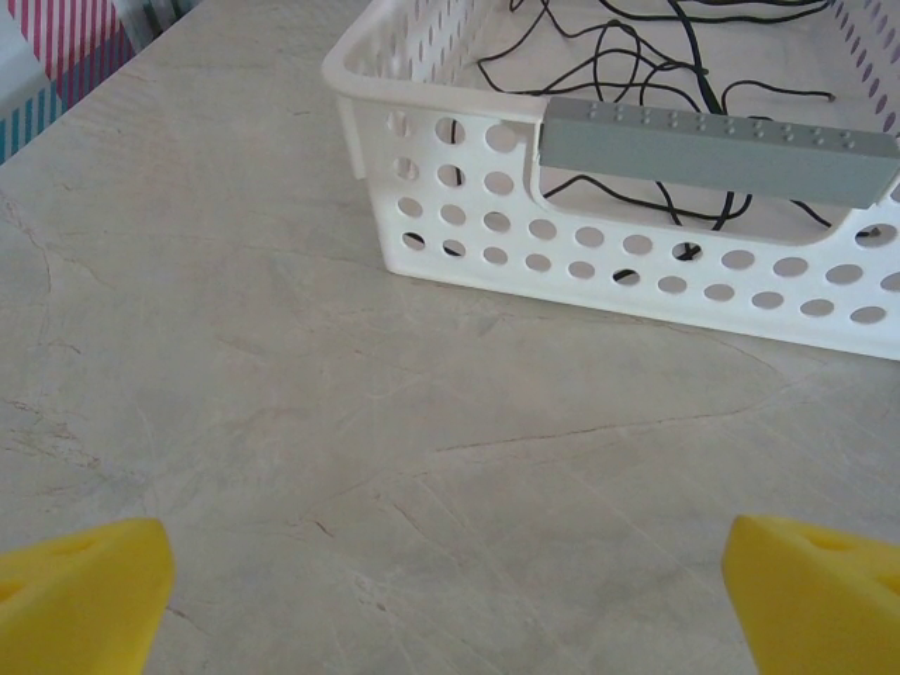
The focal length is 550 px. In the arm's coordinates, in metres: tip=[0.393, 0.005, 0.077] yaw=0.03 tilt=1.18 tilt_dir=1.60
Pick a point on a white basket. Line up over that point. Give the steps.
White basket: pixel (776, 277)
Spot straight below the gripper: (445, 636)
Gap right in the image ≈ 0.100 m
Gap up in the image ≈ 0.087 m
Image right, in the arm's axes = (cos(yaw), sin(yaw)) = (cos(0.03), sin(0.03)) = (1.000, 0.030)
Image up, in the arm's axes = (-sin(yaw), cos(yaw)) = (-0.030, 1.000)
Move = gap right × image right + gap up × image up = 0.100 × (1.000, 0.030) + 0.087 × (-0.030, 1.000) = (0.097, 0.090) m
Target = tip + move = (0.393, 0.005) + (0.097, 0.090) = (0.490, 0.095) m
Distance to move = √(0.097² + 0.090²) = 0.132 m
Already lined up (within 0.02 m)? 0.132 ≥ 0.02, so no
